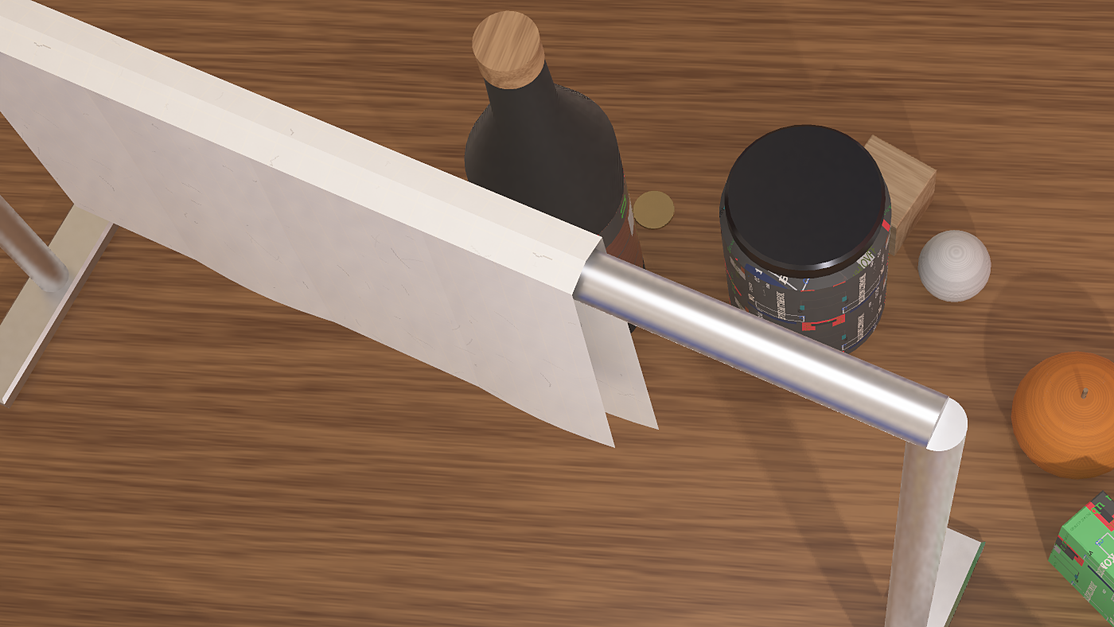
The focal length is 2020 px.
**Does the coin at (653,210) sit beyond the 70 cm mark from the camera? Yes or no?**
yes

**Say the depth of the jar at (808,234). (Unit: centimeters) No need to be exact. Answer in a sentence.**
The picture puts the jar at (808,234) at a depth of 101 cm.

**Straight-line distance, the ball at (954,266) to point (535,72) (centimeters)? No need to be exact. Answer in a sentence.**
The segment joining the ball at (954,266) and point (535,72) has a length of 32 cm.

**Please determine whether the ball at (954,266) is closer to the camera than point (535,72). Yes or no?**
no

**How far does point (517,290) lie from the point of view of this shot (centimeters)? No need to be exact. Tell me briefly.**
Looking through the camera, point (517,290) is about 73 cm away.

